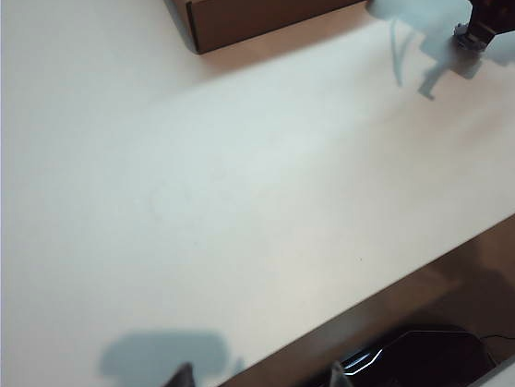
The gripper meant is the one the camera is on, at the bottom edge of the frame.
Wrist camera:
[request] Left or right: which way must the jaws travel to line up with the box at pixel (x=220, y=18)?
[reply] left
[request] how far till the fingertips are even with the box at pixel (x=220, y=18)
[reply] 0.352 m
